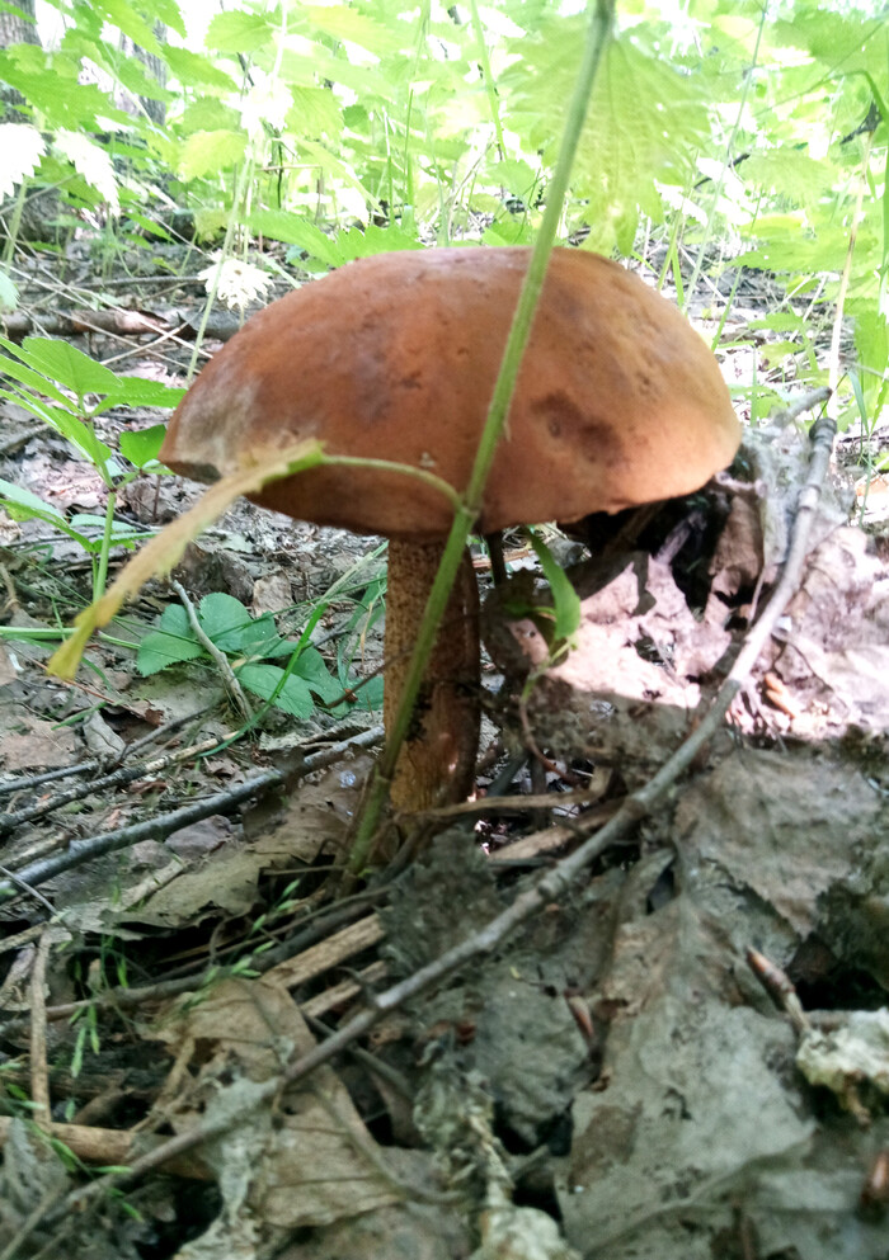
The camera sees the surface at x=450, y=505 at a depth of eighteen centimetres.
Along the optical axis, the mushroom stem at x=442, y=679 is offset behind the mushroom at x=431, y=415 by six centimetres.
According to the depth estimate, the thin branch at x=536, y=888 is nineteen centimetres from the camera.
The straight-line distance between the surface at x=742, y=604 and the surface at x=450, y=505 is nine centimetres.
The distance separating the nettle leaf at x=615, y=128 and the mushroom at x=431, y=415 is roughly seven centimetres.
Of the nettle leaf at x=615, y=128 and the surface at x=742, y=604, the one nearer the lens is the nettle leaf at x=615, y=128.
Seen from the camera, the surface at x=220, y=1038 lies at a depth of twenty centimetres.
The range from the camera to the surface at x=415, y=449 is eighteen centimetres.
